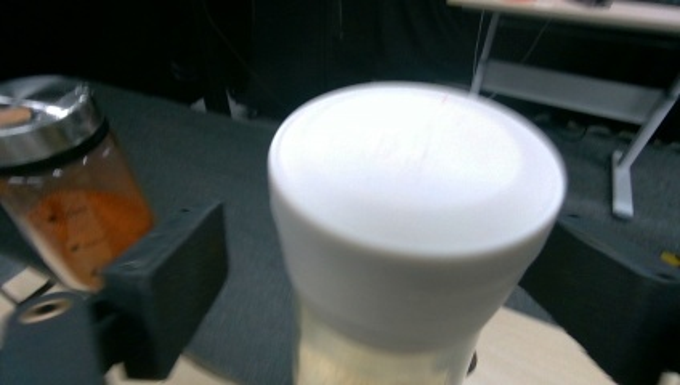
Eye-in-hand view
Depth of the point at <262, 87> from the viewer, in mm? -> About 1777 mm from the camera.
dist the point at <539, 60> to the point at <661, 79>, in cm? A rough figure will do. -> Roughly 48 cm in a straight line.
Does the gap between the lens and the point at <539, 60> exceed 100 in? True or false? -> false
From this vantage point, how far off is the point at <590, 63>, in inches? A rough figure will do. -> That's 62 in.
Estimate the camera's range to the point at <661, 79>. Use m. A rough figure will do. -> It's 1.50 m away.
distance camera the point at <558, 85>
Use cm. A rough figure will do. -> The depth is 162 cm.
